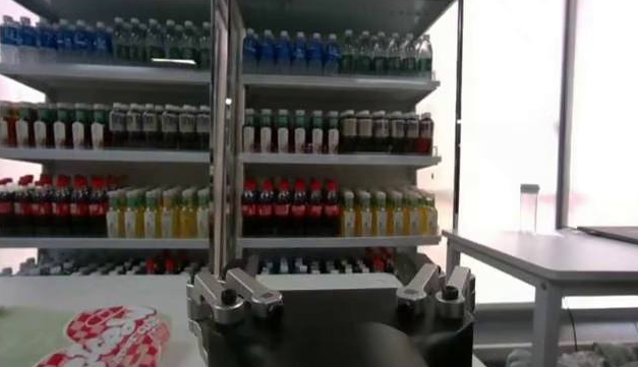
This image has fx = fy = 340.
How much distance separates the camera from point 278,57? 148 centimetres
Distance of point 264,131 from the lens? 143 centimetres
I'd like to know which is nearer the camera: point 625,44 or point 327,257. point 327,257
